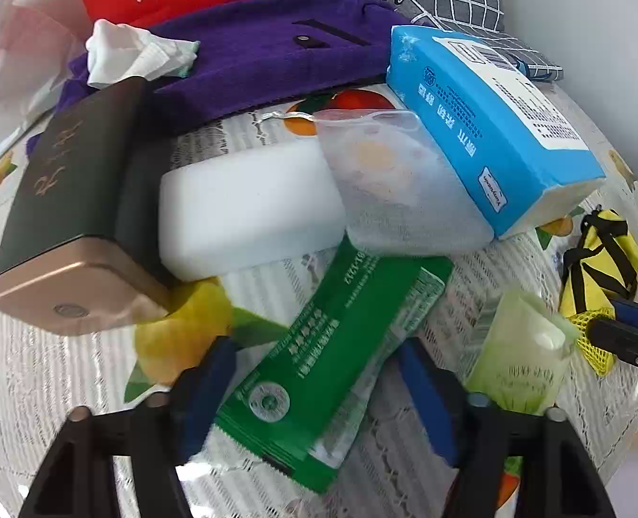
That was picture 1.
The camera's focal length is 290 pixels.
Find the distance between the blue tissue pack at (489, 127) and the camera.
12.1cm.

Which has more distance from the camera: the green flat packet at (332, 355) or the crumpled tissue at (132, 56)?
The crumpled tissue.

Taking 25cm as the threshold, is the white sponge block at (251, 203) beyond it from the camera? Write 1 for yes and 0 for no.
0

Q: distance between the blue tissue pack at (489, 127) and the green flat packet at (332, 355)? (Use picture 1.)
13.5cm.

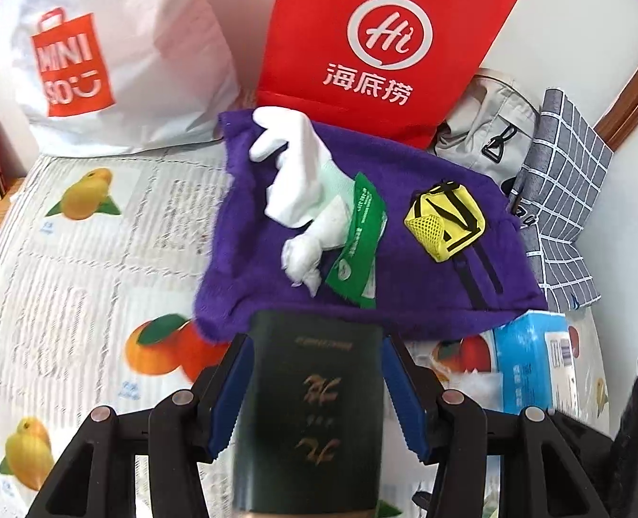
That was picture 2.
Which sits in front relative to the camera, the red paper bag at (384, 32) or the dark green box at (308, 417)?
The dark green box.

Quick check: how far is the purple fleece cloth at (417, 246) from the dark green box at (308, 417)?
21.2cm.

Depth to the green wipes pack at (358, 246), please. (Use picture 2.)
24.7cm.

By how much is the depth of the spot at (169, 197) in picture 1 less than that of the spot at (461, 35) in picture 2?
8.9cm.

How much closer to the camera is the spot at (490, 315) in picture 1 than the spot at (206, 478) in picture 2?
3.3cm.

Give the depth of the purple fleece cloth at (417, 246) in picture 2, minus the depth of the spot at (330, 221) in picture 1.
16.7cm.

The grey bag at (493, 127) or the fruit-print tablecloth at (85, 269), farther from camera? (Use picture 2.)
The grey bag.

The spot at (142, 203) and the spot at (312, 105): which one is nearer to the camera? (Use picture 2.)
The spot at (142, 203).

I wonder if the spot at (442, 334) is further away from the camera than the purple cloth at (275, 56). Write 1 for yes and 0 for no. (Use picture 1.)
0

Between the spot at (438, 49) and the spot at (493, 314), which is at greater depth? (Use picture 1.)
The spot at (438, 49).

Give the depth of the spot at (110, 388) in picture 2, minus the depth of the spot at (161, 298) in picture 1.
3.8cm.

